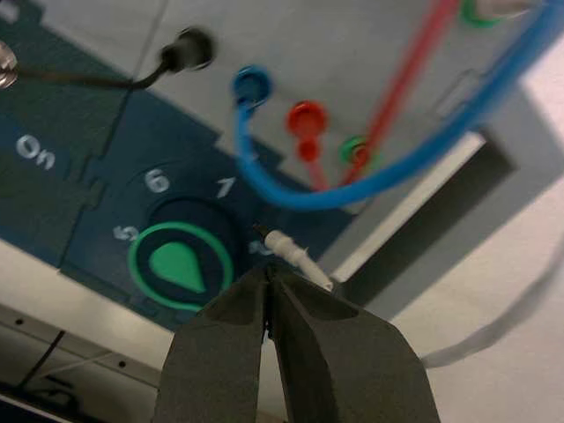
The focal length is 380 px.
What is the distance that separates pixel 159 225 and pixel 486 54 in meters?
0.124

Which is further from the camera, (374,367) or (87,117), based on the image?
(87,117)

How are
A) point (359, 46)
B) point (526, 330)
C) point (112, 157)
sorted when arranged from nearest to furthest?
point (359, 46) → point (112, 157) → point (526, 330)

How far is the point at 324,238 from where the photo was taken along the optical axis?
0.160 meters

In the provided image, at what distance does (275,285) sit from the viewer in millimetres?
117

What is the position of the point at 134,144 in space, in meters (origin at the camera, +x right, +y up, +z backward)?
(-0.059, 0.027, -0.144)

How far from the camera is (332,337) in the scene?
0.082m

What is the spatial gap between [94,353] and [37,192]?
389mm

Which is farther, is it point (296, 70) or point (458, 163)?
point (458, 163)

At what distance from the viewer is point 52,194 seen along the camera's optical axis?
6.21 inches

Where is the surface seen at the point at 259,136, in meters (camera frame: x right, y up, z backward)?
(-0.009, 0.028, -0.140)

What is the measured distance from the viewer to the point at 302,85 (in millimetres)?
130

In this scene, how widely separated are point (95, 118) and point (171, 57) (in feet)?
0.192

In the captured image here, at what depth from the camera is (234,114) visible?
0.136m

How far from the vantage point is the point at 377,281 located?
17.8 centimetres

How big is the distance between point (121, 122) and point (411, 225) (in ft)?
0.436

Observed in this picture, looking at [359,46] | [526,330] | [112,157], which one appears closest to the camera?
[359,46]

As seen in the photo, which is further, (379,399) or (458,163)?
(458,163)

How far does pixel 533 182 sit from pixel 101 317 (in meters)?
0.323

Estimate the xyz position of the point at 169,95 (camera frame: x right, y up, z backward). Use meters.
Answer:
(-0.042, 0.043, -0.134)

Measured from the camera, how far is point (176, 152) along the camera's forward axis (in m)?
0.145

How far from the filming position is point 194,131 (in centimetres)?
14.1

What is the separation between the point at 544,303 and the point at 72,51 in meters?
0.315
